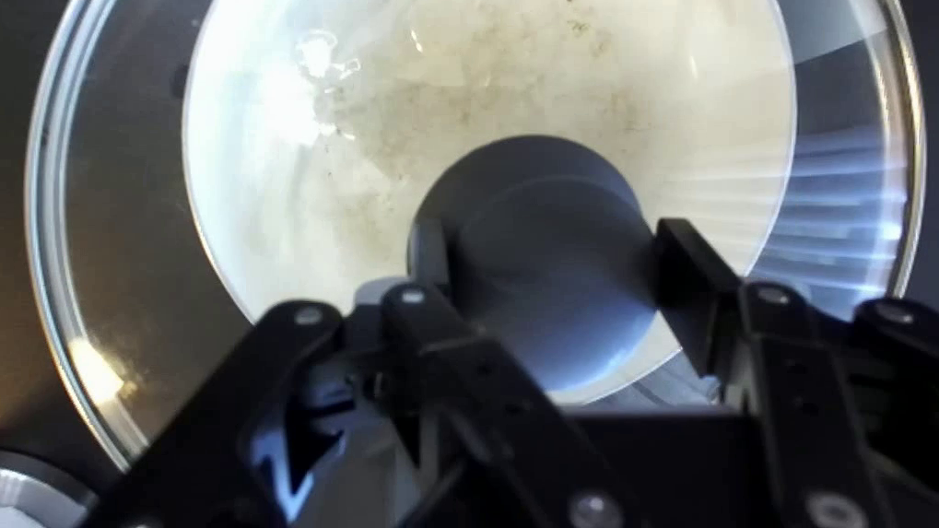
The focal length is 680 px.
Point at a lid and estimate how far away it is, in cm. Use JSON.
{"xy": [350, 19], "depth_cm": 33.7}
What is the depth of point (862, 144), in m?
0.226
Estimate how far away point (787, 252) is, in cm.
25.4
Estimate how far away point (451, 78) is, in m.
0.351
